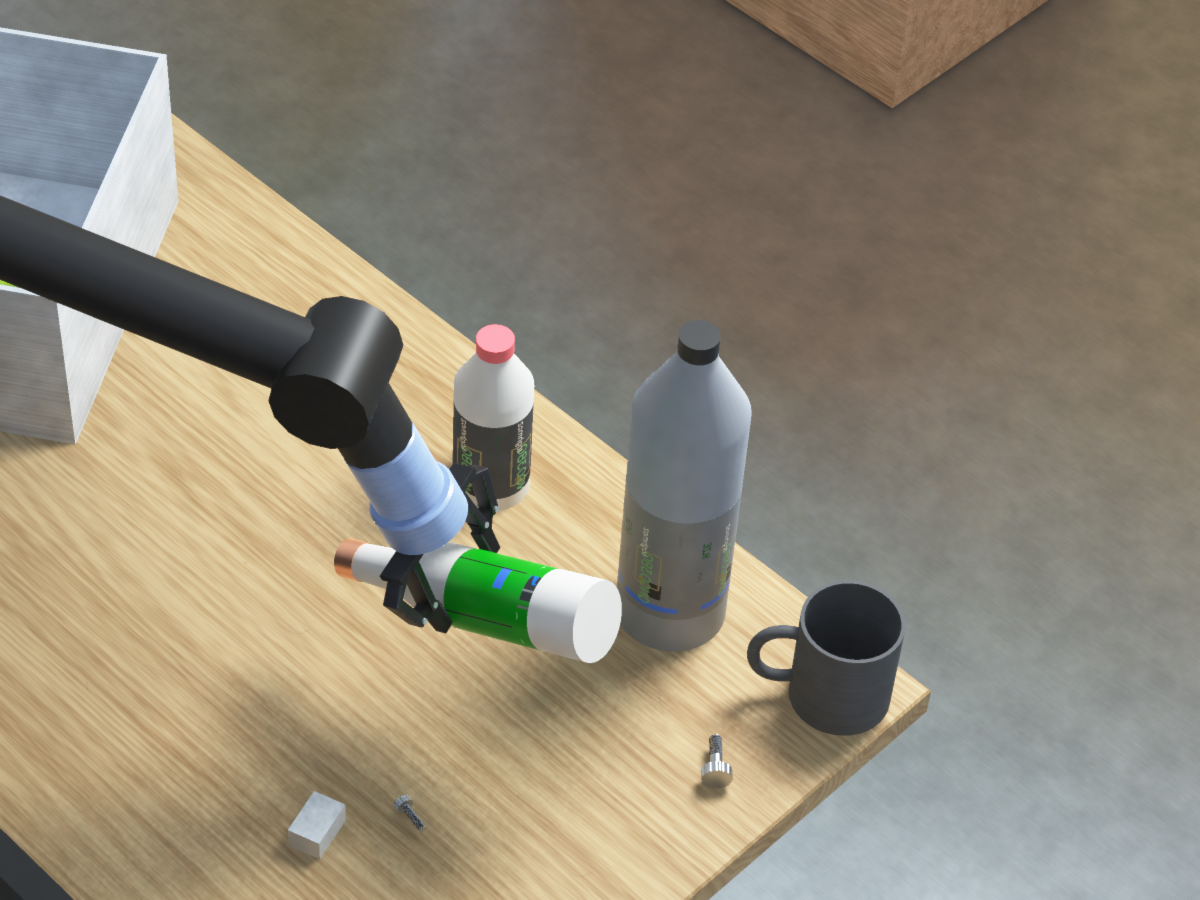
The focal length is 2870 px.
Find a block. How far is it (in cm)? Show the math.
Location: (316, 825)
Opposite edges: (300, 850), (333, 799)
Apparent size = sqrt((333 - 300)**2 + (850 - 799)**2) = 61 px
True size ~ 4.5 cm
Distance = focal length * true size / apparent size = 2870 * 4.5 / 61 = 211.7 cm
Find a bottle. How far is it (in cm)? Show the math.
Location: (682, 495)
Opposite edges: (626, 479), (741, 492)
Apparent size = sqrt((741 - 626)**2 + (492 - 479)**2) = 116 px
True size ~ 8.6 cm
Distance = focal length * true size / apparent size = 2870 * 8.6 / 116 = 212.8 cm
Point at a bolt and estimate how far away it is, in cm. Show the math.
Location: (716, 766)
Opposite edges: (717, 734), (717, 787)
Apparent size = 787 - 734 = 53 px
True size ~ 4.2 cm
Distance = focal length * true size / apparent size = 2870 * 4.2 / 53 = 227.4 cm
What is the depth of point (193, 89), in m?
3.722
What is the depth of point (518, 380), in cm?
224.7
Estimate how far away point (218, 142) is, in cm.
365.7
